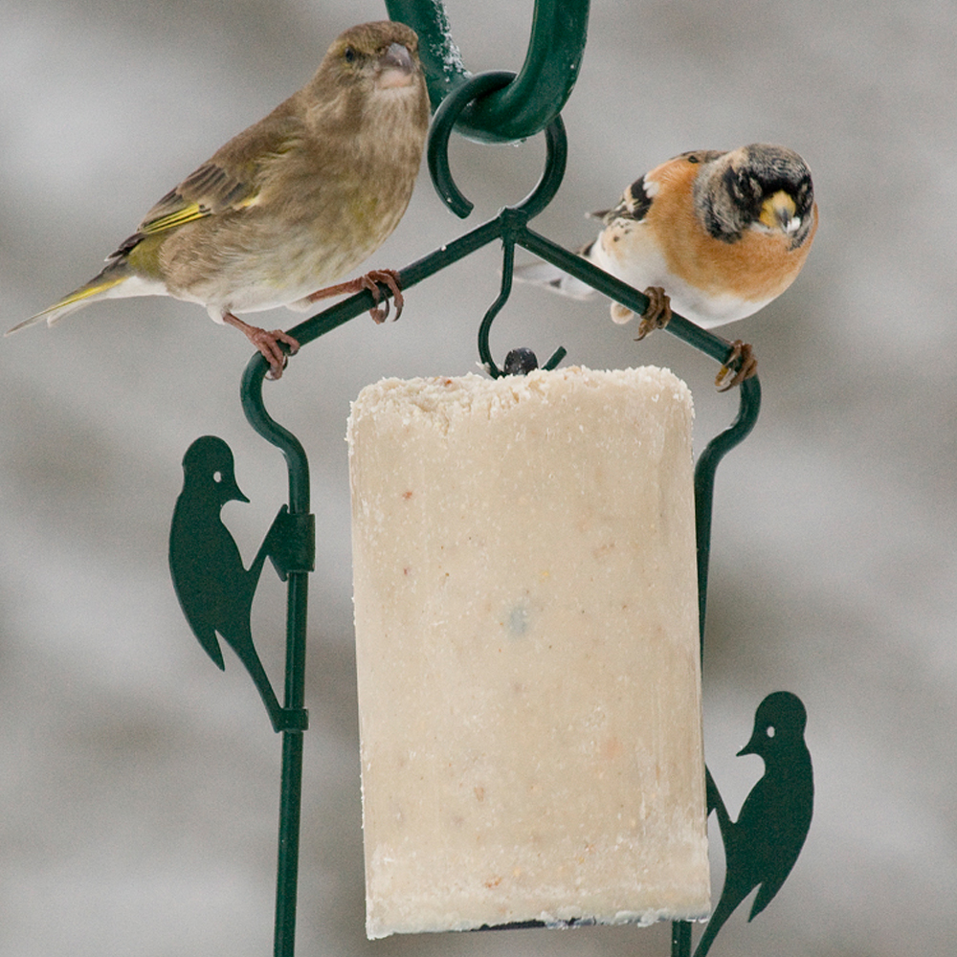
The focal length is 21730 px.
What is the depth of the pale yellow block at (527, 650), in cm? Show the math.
Opposite edges: (534, 370), (556, 926)
True span ≈ 15.0 cm
Apparent span = √((556 - 534)² + (926 - 370)²) = 556 px
Depth = focal length × true span / apparent span = 21730 × 15.0 / 556 = 586.2 cm
